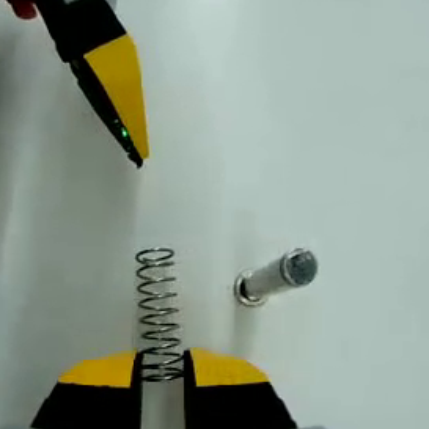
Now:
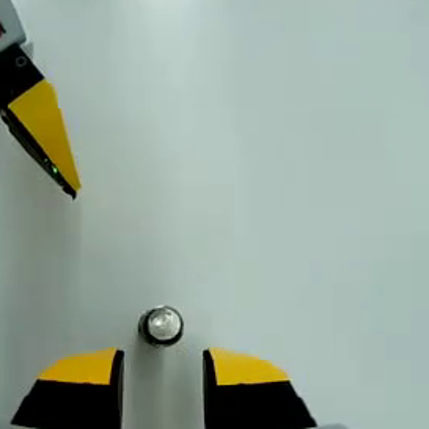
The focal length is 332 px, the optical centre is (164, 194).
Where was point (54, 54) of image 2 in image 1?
[122, 12]
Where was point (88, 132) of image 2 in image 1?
[166, 84]
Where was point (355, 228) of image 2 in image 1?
[422, 193]
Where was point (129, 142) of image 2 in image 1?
[209, 95]
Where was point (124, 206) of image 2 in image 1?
[208, 156]
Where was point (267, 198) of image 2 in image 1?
[344, 157]
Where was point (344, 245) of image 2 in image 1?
[414, 208]
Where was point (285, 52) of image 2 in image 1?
[345, 26]
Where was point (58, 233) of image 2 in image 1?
[138, 181]
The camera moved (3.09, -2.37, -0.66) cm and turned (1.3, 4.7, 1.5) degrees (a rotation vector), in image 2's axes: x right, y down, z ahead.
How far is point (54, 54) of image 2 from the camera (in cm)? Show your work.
Match in image 1: (122, 12)
Lens distortion: too large to triangulate
Depth ≈ 23.0 cm
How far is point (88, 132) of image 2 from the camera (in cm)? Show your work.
Match in image 1: (166, 84)
Lens distortion: small
Without the rotation = (166, 84) rotated by (-1.3, -4.7, -1.5) degrees = (136, 92)
Disparity in x = 136 − 88 = 48 px
Pixels from centre = 136 − 164 = -28 px
Depth = (focal length × move right − pixels from centre × move ahead) ÷ disparity = (332 × 3.09 − (-28) × (-0.66)) ÷ 48 = (1025.88 − 18.48) ÷ 48 = 1007.4 ÷ 48 = 21.0 cm
